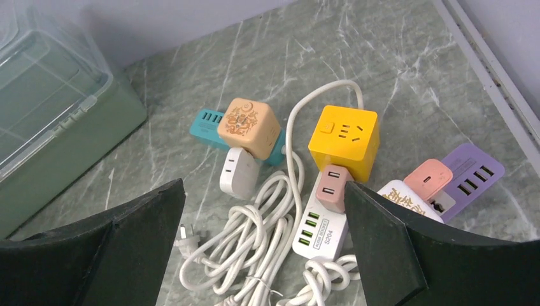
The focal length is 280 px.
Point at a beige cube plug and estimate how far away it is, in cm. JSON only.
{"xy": [248, 129], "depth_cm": 32.7}
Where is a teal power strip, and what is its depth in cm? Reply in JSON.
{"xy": [203, 130], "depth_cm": 43.3}
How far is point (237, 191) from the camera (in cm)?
32.5
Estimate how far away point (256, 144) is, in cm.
32.9
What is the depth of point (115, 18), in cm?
54.5
